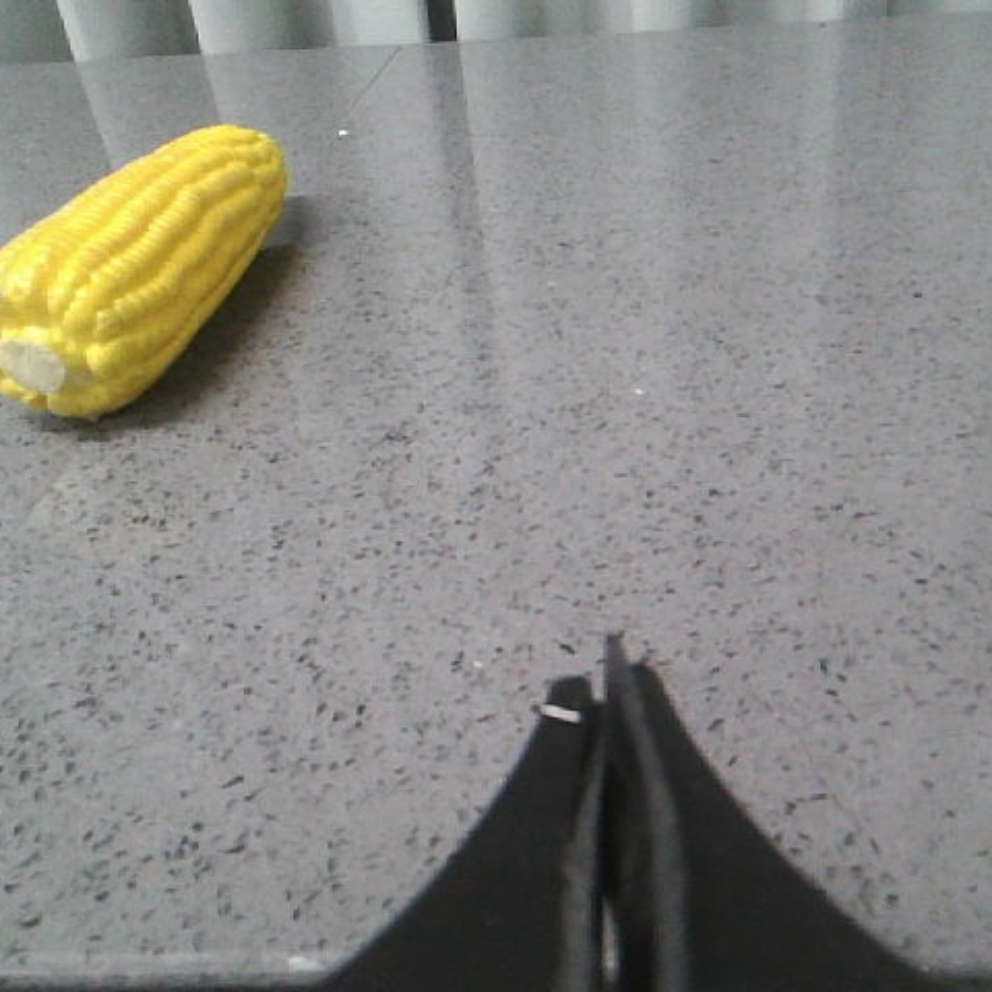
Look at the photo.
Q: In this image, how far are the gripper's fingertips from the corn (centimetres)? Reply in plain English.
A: The corn lies roughly 21 cm from the fingertips.
